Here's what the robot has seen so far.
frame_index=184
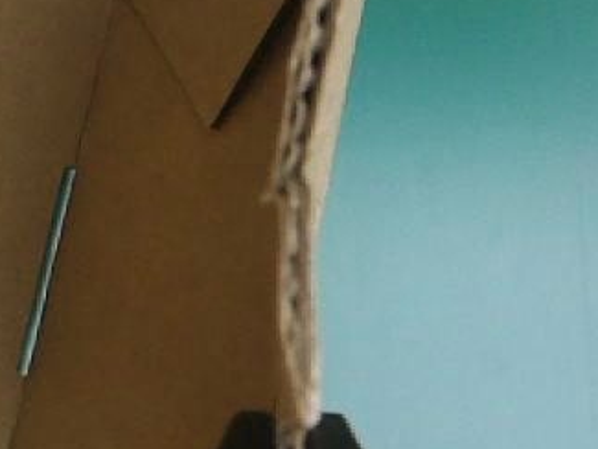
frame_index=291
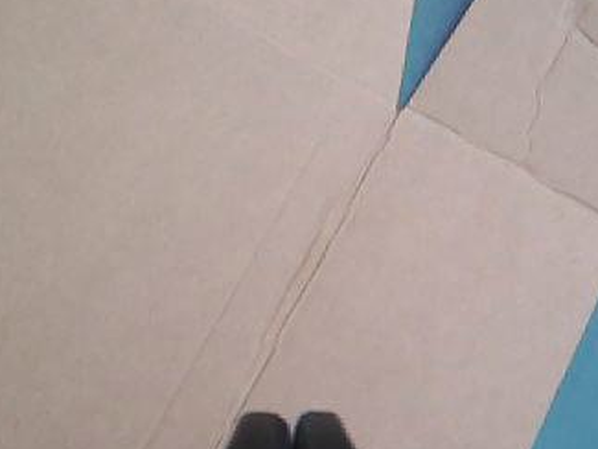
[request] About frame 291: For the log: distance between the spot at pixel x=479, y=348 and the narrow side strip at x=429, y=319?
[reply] Taking depth into account, the spot at pixel x=479, y=348 and the narrow side strip at x=429, y=319 are 0.8 inches apart.
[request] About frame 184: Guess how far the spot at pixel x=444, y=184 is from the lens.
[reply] The range from the camera to the spot at pixel x=444, y=184 is 13.9 inches.
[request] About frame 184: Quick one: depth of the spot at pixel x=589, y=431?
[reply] The distance from the camera to the spot at pixel x=589, y=431 is 15.6 inches.
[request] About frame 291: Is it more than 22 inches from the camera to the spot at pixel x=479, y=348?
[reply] no
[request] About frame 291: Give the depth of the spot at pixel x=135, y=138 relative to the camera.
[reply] The camera is separated from the spot at pixel x=135, y=138 by 13.1 inches.
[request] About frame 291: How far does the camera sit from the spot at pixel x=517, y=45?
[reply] The spot at pixel x=517, y=45 lies at roughly 14.5 inches from the camera.
